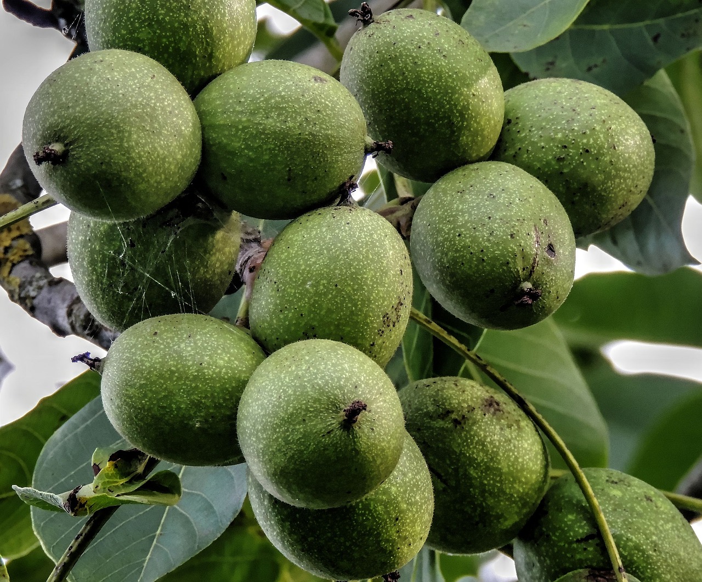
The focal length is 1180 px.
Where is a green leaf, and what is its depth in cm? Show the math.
Location: (666, 190)
Endpoints: (646, 273), (664, 71)
Size in the image = √((664 - 646)² + (273 - 71)²) = 203 px
Actual size ≈ 6.9 cm
Distance = focal length · actual size / size in the image = 1180 · 6.9 / 203 = 40.1 cm
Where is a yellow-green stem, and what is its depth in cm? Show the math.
Location: (541, 425)
Endpoints: (412, 308), (624, 581)
Size in the image = √((624 - 412)² + (581 - 308)²) = 346 px
Actual size ≈ 9.1 cm
Distance = focal length · actual size / size in the image = 1180 · 9.1 / 346 = 31.0 cm
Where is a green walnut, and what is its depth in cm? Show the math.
Location: (354, 524)
Endpoints: (271, 541), (432, 507)
Size in the image = √((432 - 271)² + (541 - 507)²) = 165 px
Actual size ≈ 3.7 cm
Distance = focal length · actual size / size in the image = 1180 · 3.7 / 165 = 26.5 cm
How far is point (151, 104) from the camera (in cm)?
26.4
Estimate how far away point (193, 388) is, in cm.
26.2
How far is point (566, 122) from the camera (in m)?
0.311
